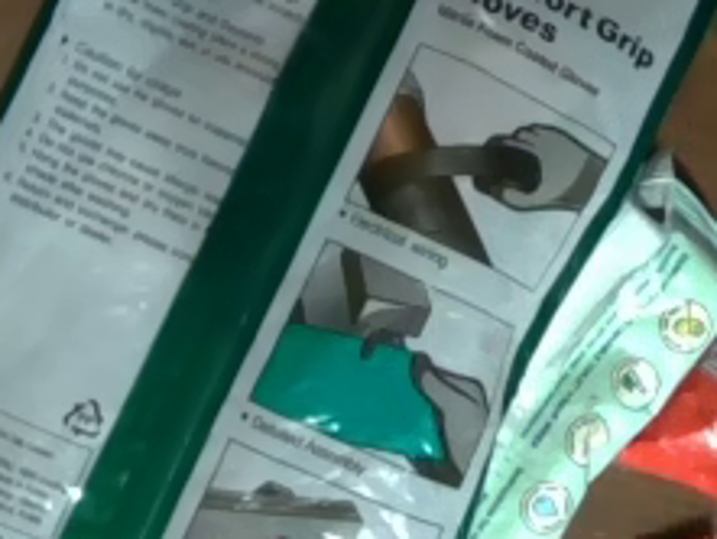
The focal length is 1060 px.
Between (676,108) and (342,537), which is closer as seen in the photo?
(342,537)

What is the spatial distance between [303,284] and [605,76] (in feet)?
0.270

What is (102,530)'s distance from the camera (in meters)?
0.233

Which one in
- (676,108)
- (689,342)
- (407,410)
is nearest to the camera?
(407,410)

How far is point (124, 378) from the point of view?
0.234m

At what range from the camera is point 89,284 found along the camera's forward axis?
0.237m

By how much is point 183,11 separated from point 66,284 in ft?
0.212

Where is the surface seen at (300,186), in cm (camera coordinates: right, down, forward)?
(-1.2, -1.8, 23.3)

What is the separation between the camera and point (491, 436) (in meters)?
0.234

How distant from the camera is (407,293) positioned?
9.01 inches

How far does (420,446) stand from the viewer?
0.230 meters

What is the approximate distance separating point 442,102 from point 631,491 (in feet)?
0.397

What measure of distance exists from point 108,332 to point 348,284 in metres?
0.053

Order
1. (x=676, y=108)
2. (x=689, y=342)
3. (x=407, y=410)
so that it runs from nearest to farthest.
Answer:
1. (x=407, y=410)
2. (x=689, y=342)
3. (x=676, y=108)

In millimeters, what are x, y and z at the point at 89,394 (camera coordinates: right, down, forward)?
(-57, 27, 235)

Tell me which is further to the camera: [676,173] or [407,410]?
[676,173]

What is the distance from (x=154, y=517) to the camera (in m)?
0.232

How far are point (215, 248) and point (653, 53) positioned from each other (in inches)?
4.27

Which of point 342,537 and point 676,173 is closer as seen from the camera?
point 342,537

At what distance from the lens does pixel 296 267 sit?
0.231 meters

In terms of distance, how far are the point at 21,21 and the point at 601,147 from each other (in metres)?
0.133

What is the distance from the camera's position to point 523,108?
23.2 centimetres

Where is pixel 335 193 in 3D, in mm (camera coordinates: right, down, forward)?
(-4, -16, 231)
